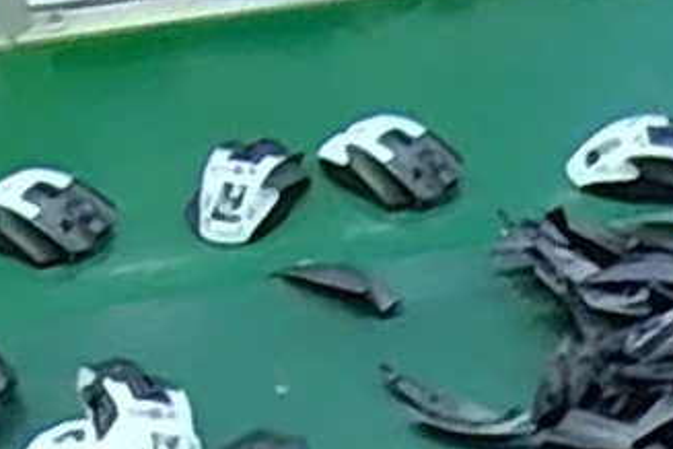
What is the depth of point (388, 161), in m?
1.030
